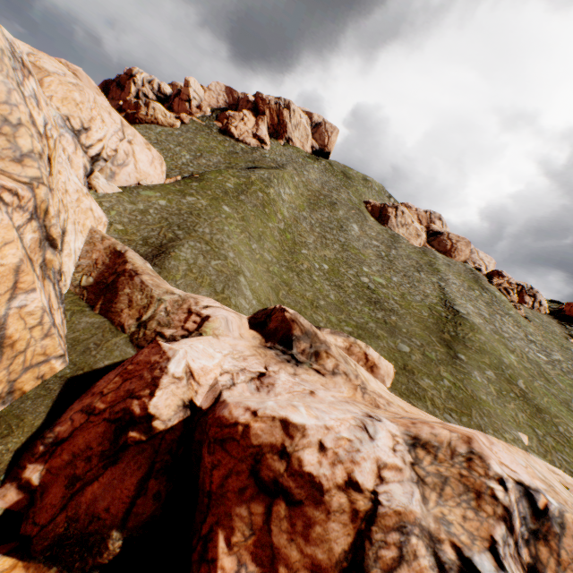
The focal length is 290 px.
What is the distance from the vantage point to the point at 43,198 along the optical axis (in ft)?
38.1

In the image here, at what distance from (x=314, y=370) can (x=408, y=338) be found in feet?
53.3

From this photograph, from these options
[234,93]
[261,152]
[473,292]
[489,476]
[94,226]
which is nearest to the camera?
[489,476]

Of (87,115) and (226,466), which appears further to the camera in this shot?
(87,115)

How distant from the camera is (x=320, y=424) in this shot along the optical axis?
902 cm

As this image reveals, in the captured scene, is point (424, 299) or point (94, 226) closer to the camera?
point (94, 226)

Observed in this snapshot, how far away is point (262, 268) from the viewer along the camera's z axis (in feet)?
96.0

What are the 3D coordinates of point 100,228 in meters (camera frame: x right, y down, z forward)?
(-14.39, -4.47, 22.19)

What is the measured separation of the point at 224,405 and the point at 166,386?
2.82 meters

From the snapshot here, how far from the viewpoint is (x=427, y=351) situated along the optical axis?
27984mm

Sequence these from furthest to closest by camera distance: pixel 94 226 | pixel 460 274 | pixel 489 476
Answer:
pixel 460 274 → pixel 94 226 → pixel 489 476

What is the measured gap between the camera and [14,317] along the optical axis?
10938mm

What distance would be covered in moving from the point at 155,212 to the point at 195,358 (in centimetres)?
1935

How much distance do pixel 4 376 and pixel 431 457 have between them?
1651cm

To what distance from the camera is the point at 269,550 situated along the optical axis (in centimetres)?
784

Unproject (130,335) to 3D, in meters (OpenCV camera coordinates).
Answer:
(-9.06, 2.83, 16.61)

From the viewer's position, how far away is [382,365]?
22078 millimetres

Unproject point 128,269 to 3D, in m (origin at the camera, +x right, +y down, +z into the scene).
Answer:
(-10.08, -1.06, 18.28)

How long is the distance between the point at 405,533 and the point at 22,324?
49.7ft

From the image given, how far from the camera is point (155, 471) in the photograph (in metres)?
9.56

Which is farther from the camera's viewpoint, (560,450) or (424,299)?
(424,299)

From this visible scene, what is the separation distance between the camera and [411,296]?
38.7 meters

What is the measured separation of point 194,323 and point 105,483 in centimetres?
883
